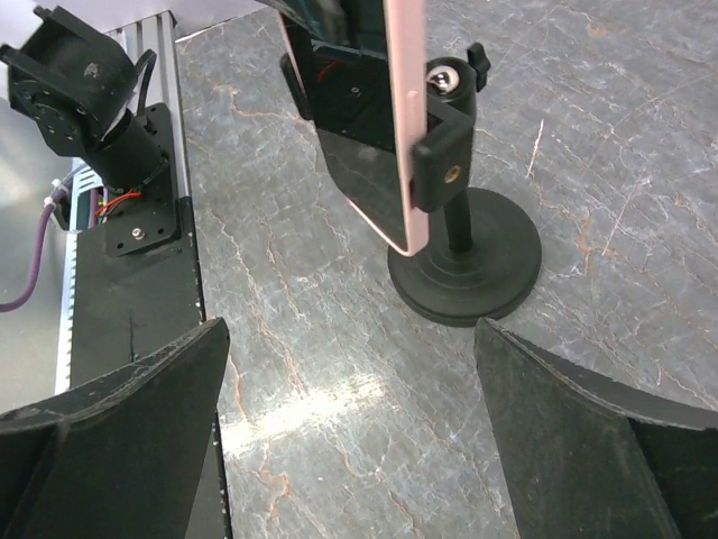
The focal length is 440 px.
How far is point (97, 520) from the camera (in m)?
0.075
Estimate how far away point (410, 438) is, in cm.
28.5
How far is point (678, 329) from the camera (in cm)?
28.6
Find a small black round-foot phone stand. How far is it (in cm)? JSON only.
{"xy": [475, 272], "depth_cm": 31.6}
